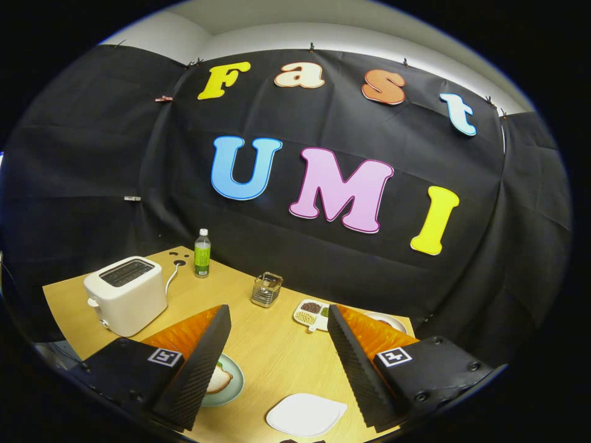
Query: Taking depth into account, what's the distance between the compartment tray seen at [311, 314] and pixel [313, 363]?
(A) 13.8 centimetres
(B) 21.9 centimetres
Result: (B) 21.9 centimetres
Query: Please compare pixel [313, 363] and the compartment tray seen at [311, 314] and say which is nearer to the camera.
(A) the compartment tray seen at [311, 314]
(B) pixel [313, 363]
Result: (B) pixel [313, 363]
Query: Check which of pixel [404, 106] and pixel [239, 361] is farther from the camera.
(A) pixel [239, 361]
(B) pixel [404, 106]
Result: (B) pixel [404, 106]
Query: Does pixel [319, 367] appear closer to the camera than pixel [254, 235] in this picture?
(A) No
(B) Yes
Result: (B) Yes
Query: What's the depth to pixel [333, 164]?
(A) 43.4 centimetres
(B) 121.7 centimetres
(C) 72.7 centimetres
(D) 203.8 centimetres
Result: (C) 72.7 centimetres
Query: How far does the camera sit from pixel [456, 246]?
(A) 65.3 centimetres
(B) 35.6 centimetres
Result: (A) 65.3 centimetres
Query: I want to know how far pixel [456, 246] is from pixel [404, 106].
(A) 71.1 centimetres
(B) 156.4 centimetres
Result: (A) 71.1 centimetres
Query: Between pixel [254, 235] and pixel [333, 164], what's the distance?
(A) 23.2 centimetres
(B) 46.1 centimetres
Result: (B) 46.1 centimetres
